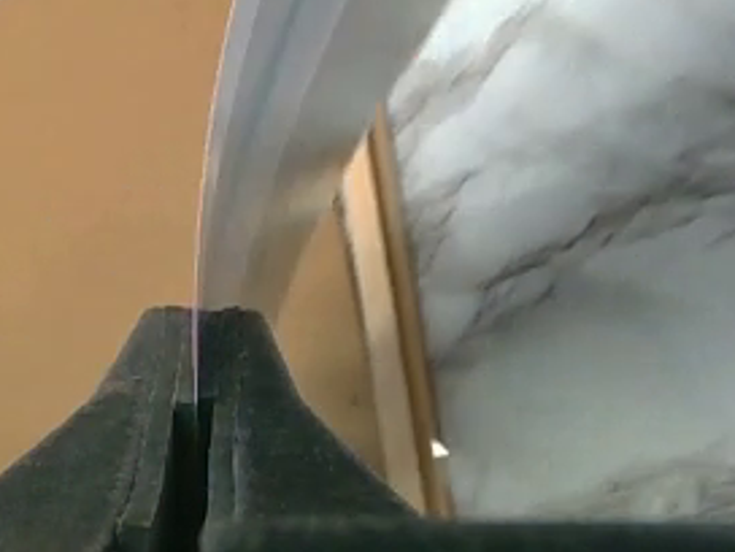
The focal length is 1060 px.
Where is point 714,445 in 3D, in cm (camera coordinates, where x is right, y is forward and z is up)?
(13.1, 42.5, -6.3)

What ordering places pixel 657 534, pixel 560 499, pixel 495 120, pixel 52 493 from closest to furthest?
pixel 657 534
pixel 52 493
pixel 560 499
pixel 495 120

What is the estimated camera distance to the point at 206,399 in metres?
0.11

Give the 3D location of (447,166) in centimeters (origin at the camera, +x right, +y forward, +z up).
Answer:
(3.6, 49.0, 5.0)

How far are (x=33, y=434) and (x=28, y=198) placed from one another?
0.444 feet

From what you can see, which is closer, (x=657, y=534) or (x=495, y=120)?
(x=657, y=534)

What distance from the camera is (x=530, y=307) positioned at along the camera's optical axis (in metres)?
0.46

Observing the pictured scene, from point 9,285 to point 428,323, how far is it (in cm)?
25.9

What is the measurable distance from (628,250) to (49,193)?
32.4 cm

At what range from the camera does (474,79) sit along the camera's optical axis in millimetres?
490

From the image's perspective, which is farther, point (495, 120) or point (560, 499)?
point (495, 120)

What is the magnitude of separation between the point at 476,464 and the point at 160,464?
0.38 meters

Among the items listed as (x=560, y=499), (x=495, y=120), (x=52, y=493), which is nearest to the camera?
(x=52, y=493)

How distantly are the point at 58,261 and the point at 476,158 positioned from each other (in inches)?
9.71

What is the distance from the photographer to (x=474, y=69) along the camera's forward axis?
49.1 cm

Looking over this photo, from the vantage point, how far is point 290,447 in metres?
0.10

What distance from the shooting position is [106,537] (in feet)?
0.24

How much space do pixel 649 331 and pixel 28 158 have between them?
14.34 inches

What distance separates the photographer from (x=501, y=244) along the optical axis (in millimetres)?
474

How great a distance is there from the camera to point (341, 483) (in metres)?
0.09

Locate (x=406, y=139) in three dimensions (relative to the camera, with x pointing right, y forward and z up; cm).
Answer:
(1.8, 50.1, 6.5)

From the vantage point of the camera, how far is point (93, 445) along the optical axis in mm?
94
